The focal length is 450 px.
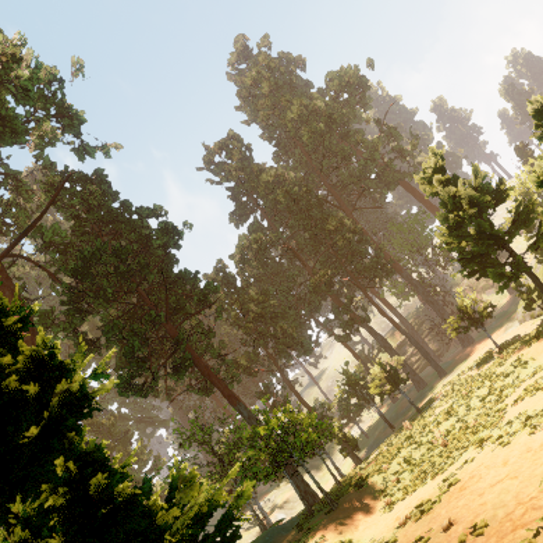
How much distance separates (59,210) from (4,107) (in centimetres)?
729

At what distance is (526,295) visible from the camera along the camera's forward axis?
2951cm

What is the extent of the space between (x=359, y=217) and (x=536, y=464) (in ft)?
193

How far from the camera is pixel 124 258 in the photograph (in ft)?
90.0

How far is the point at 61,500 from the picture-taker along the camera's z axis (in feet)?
11.2

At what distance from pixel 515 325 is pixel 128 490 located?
1603 inches

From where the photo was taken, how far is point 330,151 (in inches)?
2022

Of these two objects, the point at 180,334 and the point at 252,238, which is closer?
the point at 180,334

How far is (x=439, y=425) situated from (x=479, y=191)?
12.7 metres

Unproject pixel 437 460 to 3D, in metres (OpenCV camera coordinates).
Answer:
(6.69, 7.54, 16.58)

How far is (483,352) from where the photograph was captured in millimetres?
35060

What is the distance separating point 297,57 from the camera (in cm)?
6844

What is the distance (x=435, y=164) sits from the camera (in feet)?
79.5

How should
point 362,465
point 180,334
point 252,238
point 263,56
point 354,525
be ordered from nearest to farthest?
point 354,525, point 180,334, point 362,465, point 252,238, point 263,56

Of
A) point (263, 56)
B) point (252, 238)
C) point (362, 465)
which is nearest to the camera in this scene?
point (362, 465)

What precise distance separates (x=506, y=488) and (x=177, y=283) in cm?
2625

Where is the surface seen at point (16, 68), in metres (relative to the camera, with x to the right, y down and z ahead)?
(-14.63, -11.61, 28.95)

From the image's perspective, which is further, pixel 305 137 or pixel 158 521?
pixel 305 137

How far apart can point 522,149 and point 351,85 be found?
2314cm

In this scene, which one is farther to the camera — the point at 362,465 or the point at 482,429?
the point at 362,465

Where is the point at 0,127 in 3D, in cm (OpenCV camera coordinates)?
(-1618, -855, 2989)

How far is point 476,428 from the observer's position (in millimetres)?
16727

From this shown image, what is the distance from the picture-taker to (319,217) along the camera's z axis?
46.4 meters
